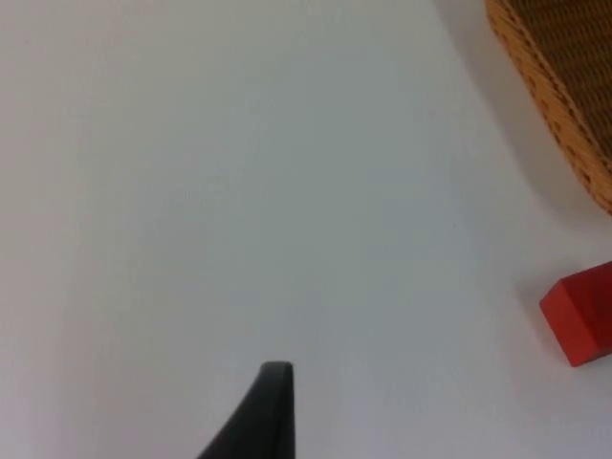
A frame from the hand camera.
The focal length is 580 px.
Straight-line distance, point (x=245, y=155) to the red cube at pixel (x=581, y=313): 281 millimeters.
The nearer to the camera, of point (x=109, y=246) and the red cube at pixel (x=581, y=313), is the red cube at pixel (x=581, y=313).
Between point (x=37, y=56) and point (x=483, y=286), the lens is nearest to point (x=483, y=286).
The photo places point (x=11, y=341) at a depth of 431 millimeters.
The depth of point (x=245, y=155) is 492 millimeters.
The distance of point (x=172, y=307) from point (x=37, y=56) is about 297 millimeters.
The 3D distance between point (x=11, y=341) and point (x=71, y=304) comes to 48 millimeters.
